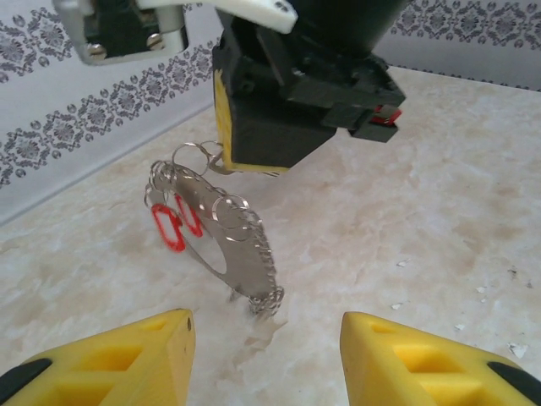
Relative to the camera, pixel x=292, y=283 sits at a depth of 0.352 meters.
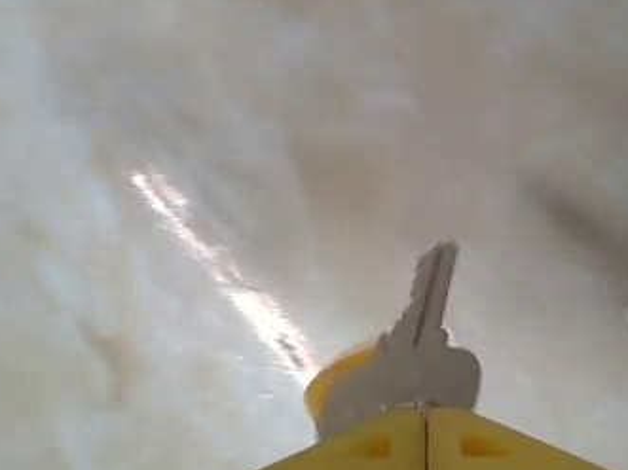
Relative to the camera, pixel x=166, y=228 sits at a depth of 0.207 meters.
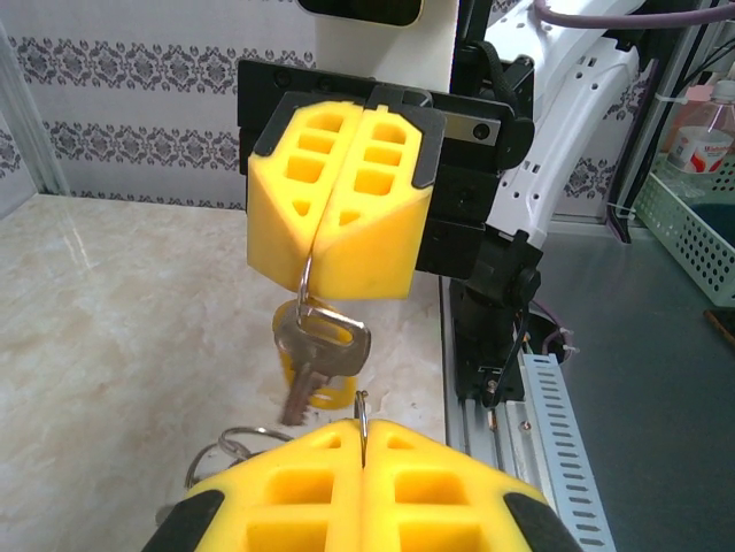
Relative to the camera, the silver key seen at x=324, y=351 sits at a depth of 0.117 meters.
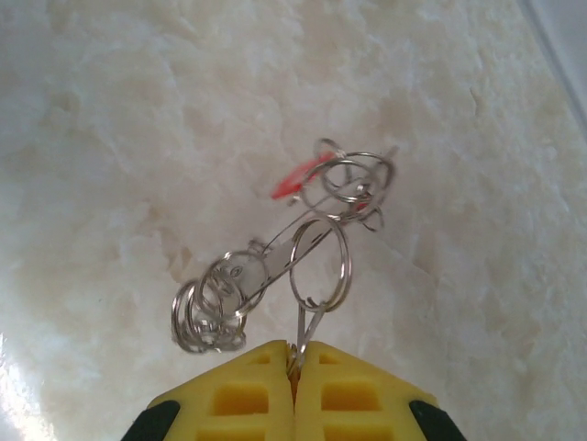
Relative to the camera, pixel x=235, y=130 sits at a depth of 0.279 meters.
